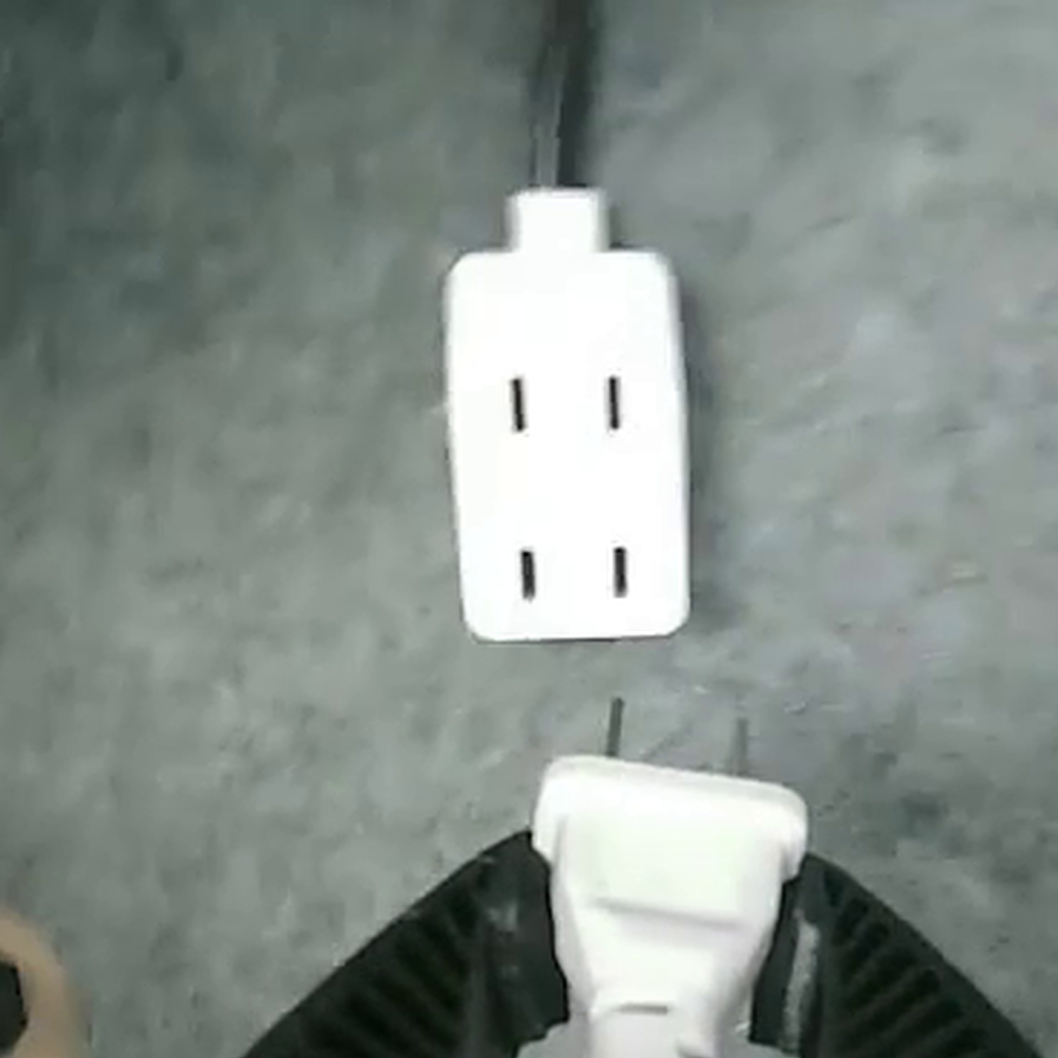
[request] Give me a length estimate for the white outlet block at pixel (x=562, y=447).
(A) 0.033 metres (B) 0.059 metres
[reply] (B)
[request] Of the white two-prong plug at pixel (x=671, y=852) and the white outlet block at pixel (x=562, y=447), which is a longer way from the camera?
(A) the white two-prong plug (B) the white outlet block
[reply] (B)
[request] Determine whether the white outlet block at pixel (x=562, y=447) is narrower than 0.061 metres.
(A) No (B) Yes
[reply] (B)
